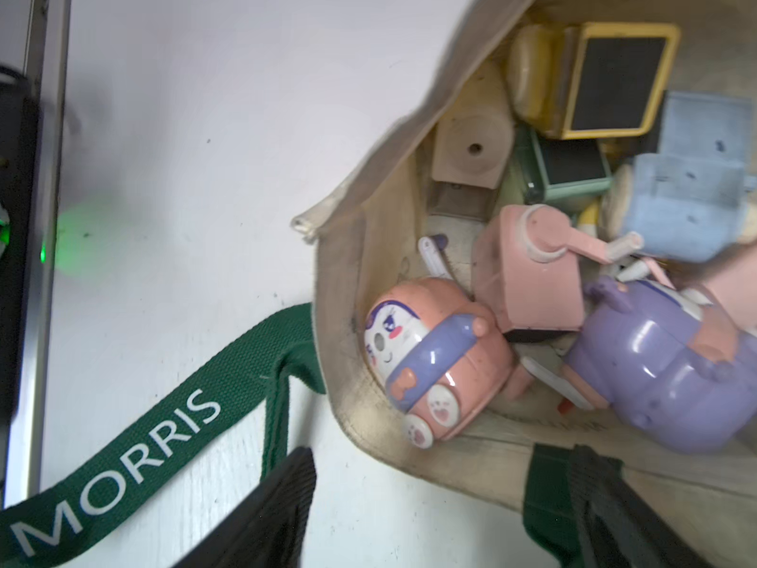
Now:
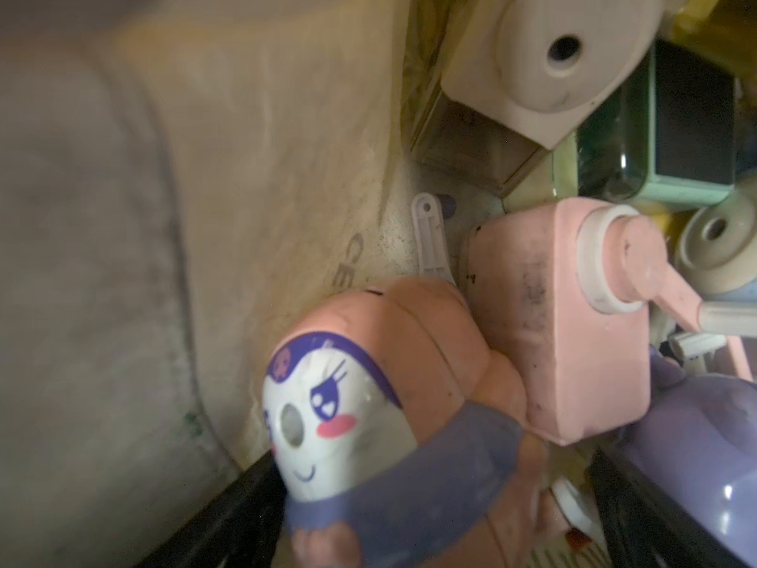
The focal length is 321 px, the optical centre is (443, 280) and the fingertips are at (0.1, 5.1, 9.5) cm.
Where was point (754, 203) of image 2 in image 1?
[616, 182]
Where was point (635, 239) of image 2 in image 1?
[540, 217]
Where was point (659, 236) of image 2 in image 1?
[561, 214]
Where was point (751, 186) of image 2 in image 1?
[616, 173]
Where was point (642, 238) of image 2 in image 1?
[547, 216]
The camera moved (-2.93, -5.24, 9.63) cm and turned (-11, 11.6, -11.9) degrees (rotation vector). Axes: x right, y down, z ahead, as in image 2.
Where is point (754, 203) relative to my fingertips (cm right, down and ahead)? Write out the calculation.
In image 1: (616, 182)
Lens distortion: small
Without the rotation = (616, 182) rotated by (11, -11.6, 11.9) degrees = (570, 154)
Parallax in x = 570 − 754 = -184 px
Pixels from centre = 570 − 443 = 127 px
Depth = (focal length × move right − pixels from centre × move ahead) / parallax = (321 × (-2.93) − 127 × 9.63) / (-184) = (-940.53 − 1223.01) / (-184) = -2163.54 / (-184) = 11.8 cm
Right of the camera ≈ 11.5 cm
Down from the camera ≈ -2.6 cm
Offset = (right, down, depth) − fingertips = (11.5, -2.6, 11.8) − (0.1, 5.1, 9.5) = (11.4, -7.7, 2.3) cm
Would the fingertips close on that exact spot? no
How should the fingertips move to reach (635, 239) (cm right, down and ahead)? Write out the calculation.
In image 1: (540, 217)
Lens distortion: small
Without the rotation = (540, 217) rotated by (11, -11.6, 11.9) degrees = (493, 170)
Parallax in x = 493 − 635 = -142 px
Pixels from centre = 493 − 443 = 50 px
Depth = (focal length × move right − pixels from centre × move ahead) / parallax = (321 × (-2.93) − 50 × 9.63) / (-142) = (-940.53 − 481.5) / (-142) = -1422.03 / (-142) = 10.0 cm
Right of the camera = (x − centre x) × depth / focal length = (635 − 443) × 10.0 / 321 = 6.0 cm
Down from the camera = (y − centre y) × depth / focal length = (239 − 280) × 10.0 / 321 = -1.3 cm
Offset = (right, down, depth) − fingertips = (6.0, -1.3, 10.0) − (0.1, 5.1, 9.5) = (5.9, -6.4, 0.5) cm
Would the fingertips close on that exact spot? no
